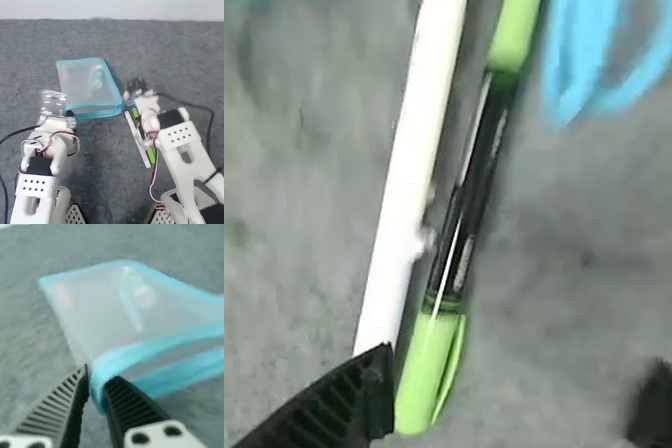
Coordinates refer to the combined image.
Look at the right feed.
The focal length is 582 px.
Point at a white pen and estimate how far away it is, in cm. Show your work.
Pixel: (413, 181)
Opposite edges: (392, 154), (433, 163)
Size in the image = √((433 - 392)² + (163 - 154)²) = 42 px
Actual size ≈ 1.2 cm
Depth = focal length × actual size / size in the image = 582 × 1.2 / 42 = 16.6 cm
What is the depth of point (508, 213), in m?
0.179
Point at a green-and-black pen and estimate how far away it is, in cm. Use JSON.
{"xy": [464, 254], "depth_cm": 17.7}
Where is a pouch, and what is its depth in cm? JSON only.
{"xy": [610, 27], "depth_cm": 16.8}
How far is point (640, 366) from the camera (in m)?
0.191
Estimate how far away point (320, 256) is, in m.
0.180
